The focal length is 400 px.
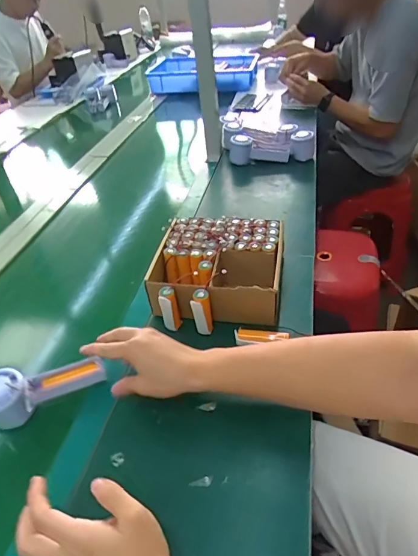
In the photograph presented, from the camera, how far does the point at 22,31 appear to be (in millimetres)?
2048

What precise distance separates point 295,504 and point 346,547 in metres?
0.230

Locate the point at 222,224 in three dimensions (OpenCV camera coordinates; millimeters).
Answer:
(23, -90, 671)

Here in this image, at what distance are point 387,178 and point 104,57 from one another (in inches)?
76.56

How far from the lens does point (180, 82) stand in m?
1.715

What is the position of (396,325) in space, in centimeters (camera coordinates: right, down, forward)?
(56.4, 14.4, 118.9)

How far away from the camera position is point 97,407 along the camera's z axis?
0.580m

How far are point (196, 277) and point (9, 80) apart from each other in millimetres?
2156

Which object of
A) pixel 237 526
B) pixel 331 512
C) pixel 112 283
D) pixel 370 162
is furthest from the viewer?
pixel 370 162

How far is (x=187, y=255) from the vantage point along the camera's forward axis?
2.034ft

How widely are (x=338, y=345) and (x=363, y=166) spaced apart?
4.168 feet

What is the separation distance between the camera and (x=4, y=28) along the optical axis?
6.652 ft

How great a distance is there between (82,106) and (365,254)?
1459 millimetres

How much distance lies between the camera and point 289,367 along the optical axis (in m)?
0.416

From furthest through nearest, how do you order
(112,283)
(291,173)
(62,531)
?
(291,173) > (112,283) > (62,531)

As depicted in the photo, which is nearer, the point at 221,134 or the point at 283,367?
the point at 283,367

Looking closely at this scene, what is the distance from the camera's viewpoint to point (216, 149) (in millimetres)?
1087

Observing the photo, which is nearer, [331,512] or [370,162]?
[331,512]

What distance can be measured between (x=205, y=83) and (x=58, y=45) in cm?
141.4

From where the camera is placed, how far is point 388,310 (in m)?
1.186

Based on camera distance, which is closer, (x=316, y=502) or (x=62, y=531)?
(x=62, y=531)

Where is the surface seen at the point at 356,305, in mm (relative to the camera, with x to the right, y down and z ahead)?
(425, 79, 1138)

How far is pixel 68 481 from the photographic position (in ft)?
1.770
